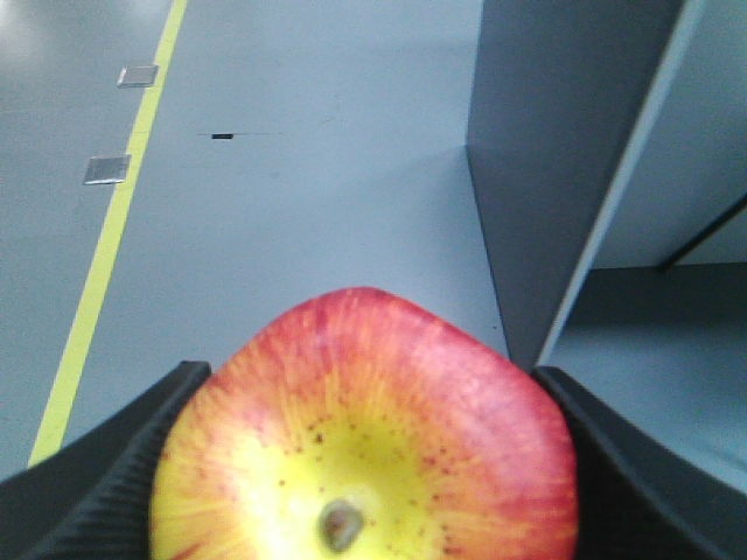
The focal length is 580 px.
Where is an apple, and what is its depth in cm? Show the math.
Location: (364, 432)
Endpoints: (175, 424), (564, 424)
Size in pixels = 564 − 175 = 389 px
Real size ≈ 6.9 cm
Distance = focal length × real size / size in pixels = 580 × 6.9 / 389 = 10.3 cm
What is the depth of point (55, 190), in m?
1.670
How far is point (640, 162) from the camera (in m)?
1.102
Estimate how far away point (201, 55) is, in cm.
205.4
